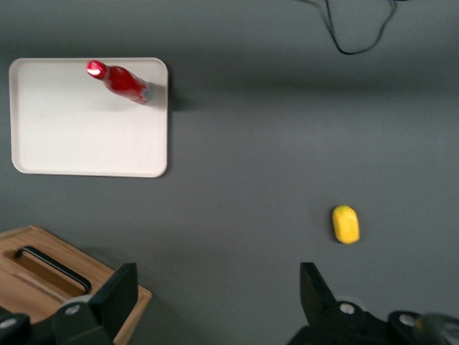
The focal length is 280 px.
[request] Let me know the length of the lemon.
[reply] It's about 0.083 m long.
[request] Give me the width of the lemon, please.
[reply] Around 0.053 m, I'd say.
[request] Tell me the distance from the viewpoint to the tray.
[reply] 0.649 m.
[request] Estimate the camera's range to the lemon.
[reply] About 0.574 m.
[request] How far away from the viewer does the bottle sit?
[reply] The bottle sits about 0.495 m away.
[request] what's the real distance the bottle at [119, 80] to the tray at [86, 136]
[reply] About 0.224 m, straight-line.
